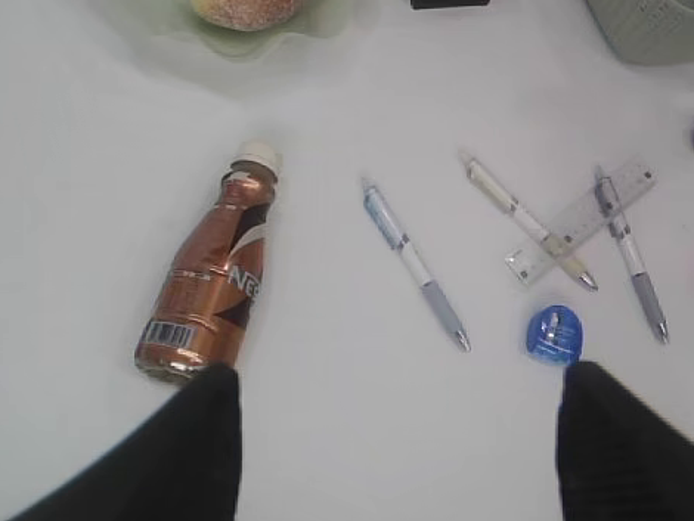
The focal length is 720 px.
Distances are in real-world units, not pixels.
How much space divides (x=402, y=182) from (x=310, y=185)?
7.0cm

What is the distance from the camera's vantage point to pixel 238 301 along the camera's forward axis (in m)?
0.447

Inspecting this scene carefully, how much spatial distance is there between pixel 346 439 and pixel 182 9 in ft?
1.124

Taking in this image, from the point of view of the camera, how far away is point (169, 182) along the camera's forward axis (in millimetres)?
518

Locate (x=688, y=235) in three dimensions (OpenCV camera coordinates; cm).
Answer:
(28.0, -2.0, 58.3)

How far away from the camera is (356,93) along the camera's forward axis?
56.9 centimetres

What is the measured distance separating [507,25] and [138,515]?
0.610 meters

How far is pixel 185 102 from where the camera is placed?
1.773ft

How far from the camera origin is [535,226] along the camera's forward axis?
55.0cm

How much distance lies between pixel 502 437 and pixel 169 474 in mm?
443

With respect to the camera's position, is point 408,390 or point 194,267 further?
point 408,390

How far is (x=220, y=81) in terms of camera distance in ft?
1.809

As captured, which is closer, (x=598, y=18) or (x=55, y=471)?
(x=55, y=471)

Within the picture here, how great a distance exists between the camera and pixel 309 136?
21.61 inches

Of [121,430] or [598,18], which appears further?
[598,18]

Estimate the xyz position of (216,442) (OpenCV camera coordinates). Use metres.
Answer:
(-0.018, 0.026, 0.106)

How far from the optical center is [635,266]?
55.5cm

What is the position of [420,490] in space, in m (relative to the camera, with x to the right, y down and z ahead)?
(0.048, 0.149, 0.480)

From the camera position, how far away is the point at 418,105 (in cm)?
57.6

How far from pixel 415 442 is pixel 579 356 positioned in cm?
13.5

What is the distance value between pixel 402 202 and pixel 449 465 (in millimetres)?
190

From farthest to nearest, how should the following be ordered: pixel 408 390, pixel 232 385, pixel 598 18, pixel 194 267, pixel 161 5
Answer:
pixel 598 18 → pixel 161 5 → pixel 408 390 → pixel 194 267 → pixel 232 385

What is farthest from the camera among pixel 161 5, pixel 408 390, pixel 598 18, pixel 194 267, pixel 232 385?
pixel 598 18
